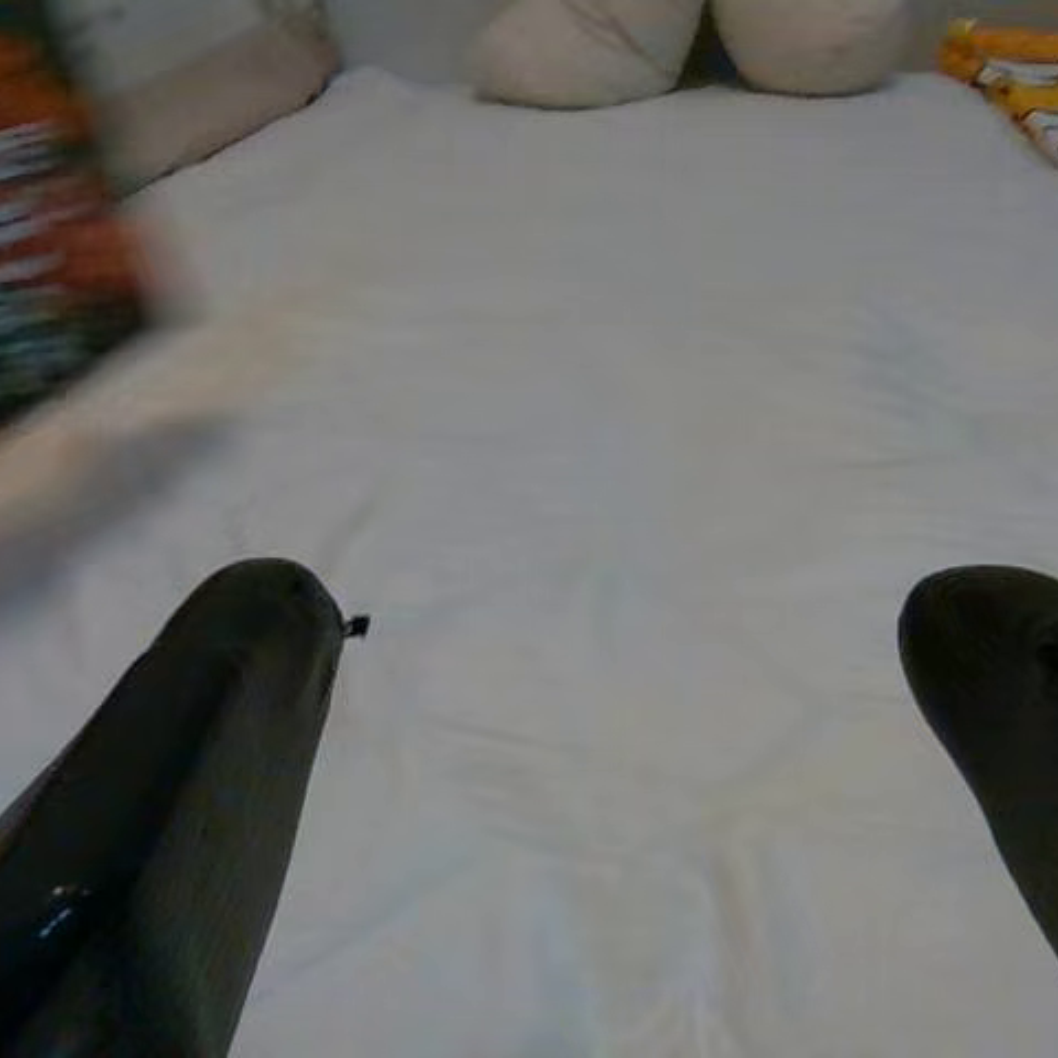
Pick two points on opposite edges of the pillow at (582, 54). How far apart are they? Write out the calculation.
Physical size ≈ 23.1 cm
Endpoints: (477, 54), (686, 54)
Size in pixels = 686 - 477 = 209 px
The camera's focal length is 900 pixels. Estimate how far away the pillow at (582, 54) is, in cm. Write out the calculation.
Depth = focal length × physical size / size in pixels = 900 × 23.1 / 209 = 99.5 cm
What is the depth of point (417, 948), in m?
0.23
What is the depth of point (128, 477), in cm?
40.6
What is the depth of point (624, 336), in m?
0.51
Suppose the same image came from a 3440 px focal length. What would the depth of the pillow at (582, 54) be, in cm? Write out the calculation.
Depth = focal length × physical size / size in pixels = 3440 × 23.1 / 209 = 380.2 cm
